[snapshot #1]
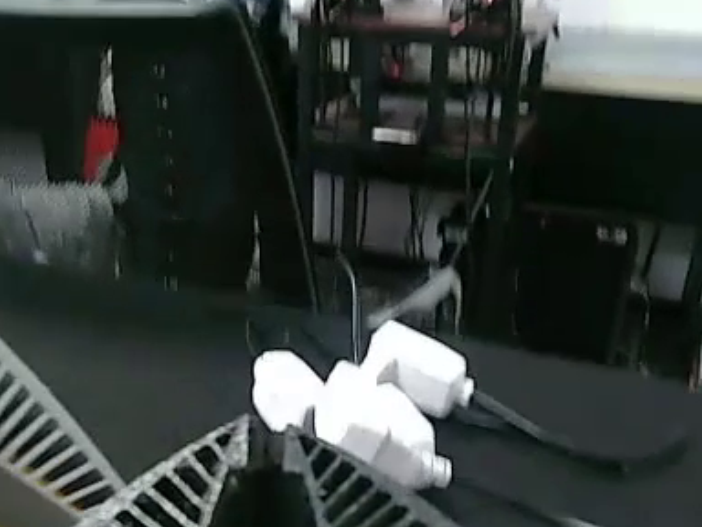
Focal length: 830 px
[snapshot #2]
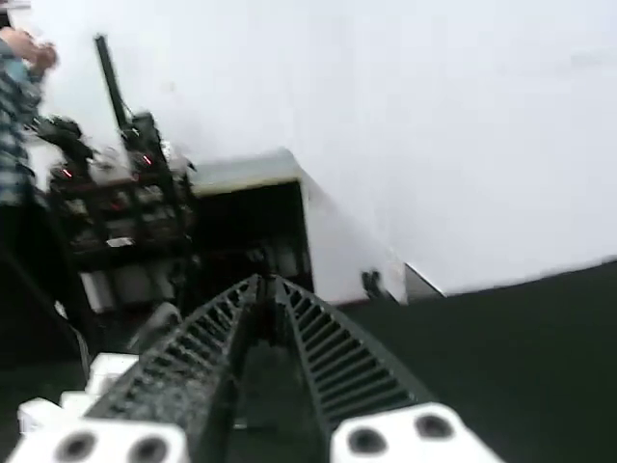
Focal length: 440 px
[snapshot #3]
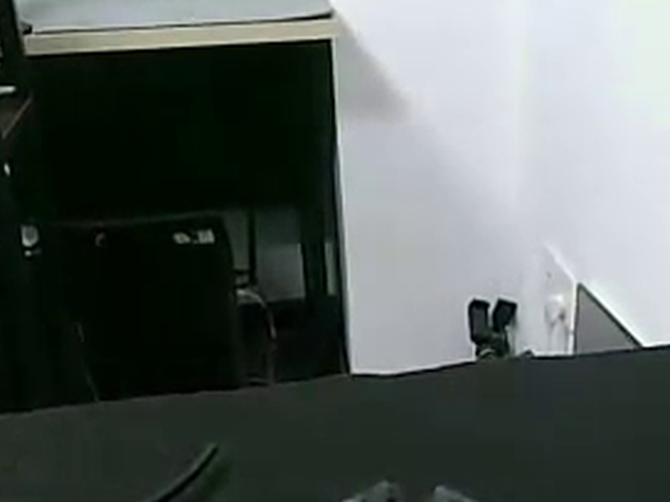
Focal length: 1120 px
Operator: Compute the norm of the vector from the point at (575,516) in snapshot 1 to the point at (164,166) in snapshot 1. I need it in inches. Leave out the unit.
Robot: 15.6
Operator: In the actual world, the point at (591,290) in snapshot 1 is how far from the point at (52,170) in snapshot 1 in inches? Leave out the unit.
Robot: 43.8
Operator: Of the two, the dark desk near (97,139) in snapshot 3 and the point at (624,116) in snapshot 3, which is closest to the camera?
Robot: point at (624,116) in snapshot 3
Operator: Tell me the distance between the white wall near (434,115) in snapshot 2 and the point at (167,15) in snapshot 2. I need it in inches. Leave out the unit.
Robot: 36.8
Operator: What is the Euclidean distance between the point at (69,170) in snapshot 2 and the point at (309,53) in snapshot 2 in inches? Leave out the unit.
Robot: 33.0
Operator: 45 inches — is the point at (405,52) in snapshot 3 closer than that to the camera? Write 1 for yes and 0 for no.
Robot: 0
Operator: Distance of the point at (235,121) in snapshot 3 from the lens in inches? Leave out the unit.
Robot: 59.4
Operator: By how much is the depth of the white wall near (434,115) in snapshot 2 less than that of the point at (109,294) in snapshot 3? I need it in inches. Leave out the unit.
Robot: 18.2
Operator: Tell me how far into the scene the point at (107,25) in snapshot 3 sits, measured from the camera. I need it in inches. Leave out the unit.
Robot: 52.7
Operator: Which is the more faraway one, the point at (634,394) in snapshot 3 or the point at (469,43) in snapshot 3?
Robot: point at (469,43) in snapshot 3
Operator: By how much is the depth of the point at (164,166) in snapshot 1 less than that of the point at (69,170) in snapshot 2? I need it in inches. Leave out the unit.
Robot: 19.1
